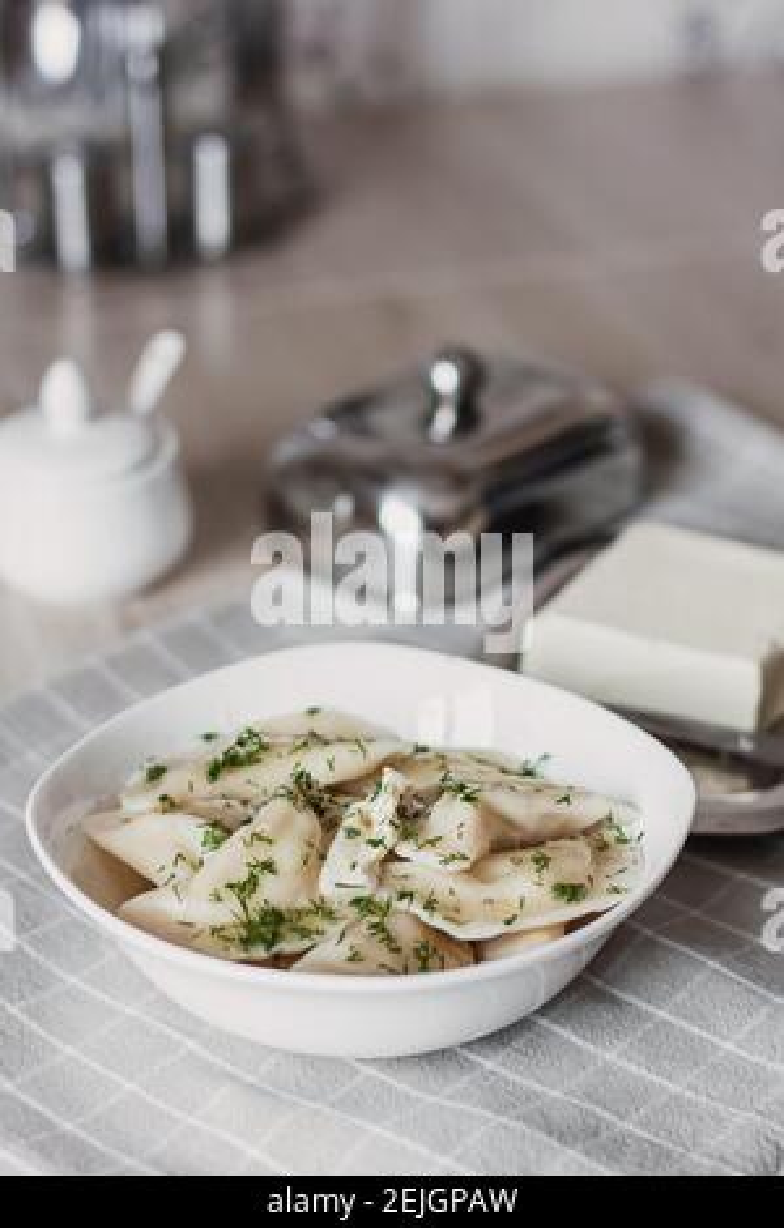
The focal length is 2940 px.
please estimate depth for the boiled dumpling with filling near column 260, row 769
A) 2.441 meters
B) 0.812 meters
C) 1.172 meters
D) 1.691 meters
B
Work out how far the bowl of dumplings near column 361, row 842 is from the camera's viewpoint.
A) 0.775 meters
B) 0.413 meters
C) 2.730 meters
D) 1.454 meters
A
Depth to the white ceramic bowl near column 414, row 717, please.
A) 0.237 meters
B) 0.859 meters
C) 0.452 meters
B
